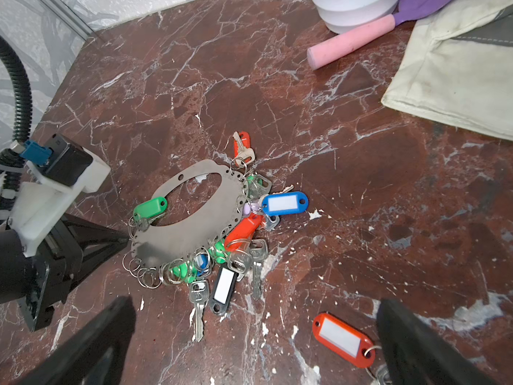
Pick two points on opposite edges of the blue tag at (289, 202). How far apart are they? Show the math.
Actual span ≈ 4.9 cm
Edges: (261, 206), (308, 201)
Apparent span = √((308 − 261)² + (206 − 201)²) = 47 px
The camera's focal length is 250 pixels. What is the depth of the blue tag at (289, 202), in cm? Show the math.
Distance = focal length × actual span / apparent span = 250 × 4.9 / 47 = 26.1 cm
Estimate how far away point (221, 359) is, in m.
0.234
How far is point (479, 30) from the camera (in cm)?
24.6
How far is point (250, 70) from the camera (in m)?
0.372
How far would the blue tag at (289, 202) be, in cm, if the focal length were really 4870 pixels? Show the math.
Distance = focal length × actual span / apparent span = 4870 × 4.9 / 47 = 507.7 cm
